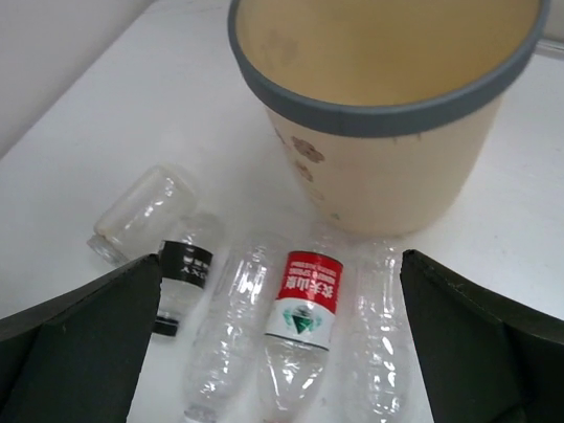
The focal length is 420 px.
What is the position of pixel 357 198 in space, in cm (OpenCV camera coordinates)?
(7.0, -1.2, 38.1)

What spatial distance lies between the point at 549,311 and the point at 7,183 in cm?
75.0

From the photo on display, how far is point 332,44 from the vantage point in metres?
0.46

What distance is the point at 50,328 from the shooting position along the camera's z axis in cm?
8.5

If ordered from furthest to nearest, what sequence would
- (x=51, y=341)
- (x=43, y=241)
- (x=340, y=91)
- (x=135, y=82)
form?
(x=135, y=82) > (x=43, y=241) > (x=340, y=91) > (x=51, y=341)

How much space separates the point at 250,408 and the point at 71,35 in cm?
66.6

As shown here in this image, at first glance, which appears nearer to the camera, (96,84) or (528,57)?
(528,57)

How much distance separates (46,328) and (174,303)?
39.4 centimetres

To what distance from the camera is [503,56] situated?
0.30 meters

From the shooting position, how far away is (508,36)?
303 millimetres

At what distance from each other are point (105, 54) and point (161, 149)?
0.891 feet

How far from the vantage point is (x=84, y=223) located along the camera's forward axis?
580 mm

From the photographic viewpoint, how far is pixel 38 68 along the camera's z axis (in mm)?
686

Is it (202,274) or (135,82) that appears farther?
(135,82)

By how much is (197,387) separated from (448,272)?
386 mm

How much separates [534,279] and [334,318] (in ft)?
0.70

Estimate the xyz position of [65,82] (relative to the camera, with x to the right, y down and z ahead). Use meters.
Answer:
(-0.381, -0.228, 0.732)

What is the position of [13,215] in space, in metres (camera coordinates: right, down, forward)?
(-0.396, 0.005, 0.616)

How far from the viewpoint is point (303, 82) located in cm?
46.9

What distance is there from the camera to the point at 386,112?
0.26 meters

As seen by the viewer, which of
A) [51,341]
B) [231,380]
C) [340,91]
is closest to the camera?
[51,341]

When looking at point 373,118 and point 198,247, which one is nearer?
point 373,118

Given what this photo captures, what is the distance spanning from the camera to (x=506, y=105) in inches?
20.68
